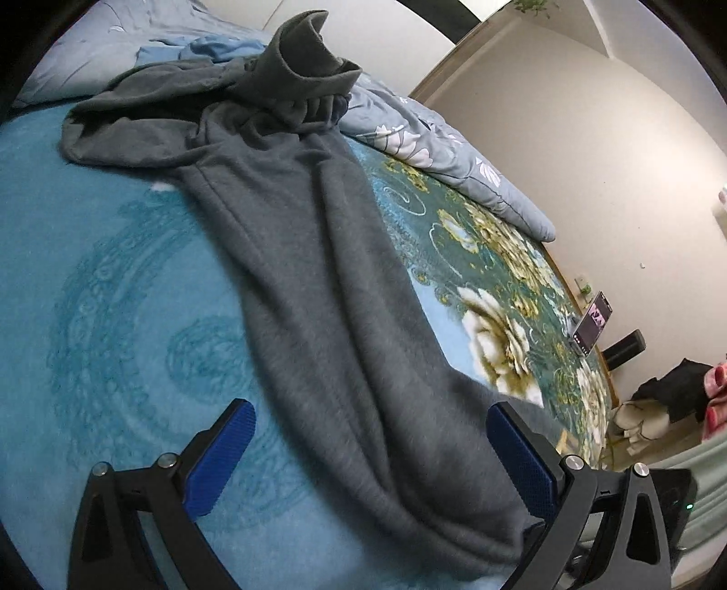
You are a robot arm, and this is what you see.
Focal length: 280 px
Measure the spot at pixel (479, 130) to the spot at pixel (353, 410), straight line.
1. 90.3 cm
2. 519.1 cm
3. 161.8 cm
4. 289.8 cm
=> 4
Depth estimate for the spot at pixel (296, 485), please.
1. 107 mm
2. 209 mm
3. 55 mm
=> 1
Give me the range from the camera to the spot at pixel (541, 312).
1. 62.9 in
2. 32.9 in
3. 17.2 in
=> 3
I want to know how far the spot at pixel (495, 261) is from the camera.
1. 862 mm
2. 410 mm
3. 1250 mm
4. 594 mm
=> 2
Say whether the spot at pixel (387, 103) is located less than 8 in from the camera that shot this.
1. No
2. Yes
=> 1
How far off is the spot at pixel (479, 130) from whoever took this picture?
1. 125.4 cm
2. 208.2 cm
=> 2
